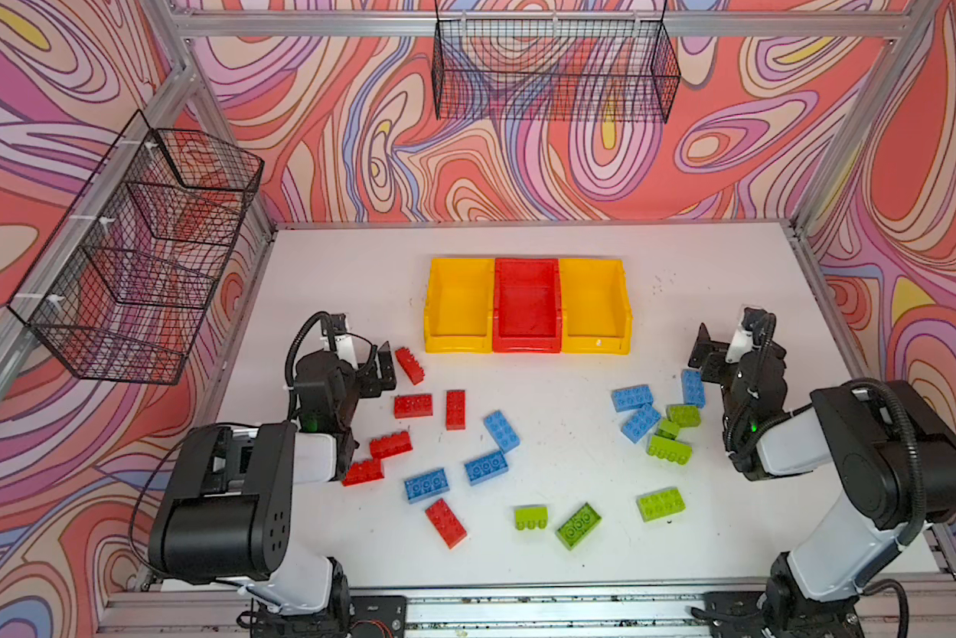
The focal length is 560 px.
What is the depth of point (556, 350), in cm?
99.5
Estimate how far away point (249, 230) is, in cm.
123.0
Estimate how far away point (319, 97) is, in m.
1.05
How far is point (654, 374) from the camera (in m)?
1.00
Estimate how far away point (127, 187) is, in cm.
76.9
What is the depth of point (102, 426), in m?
0.78
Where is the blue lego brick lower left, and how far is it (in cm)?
(432, 482), 85.7 cm
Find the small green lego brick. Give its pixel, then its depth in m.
(680, 414), 0.935 m
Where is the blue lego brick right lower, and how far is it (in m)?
(637, 423), 0.923 m
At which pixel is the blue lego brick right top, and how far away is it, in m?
(626, 397), 0.951 m
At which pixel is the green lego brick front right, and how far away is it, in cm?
(654, 505), 84.2 cm
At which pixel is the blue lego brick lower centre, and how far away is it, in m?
(488, 466), 0.872 m
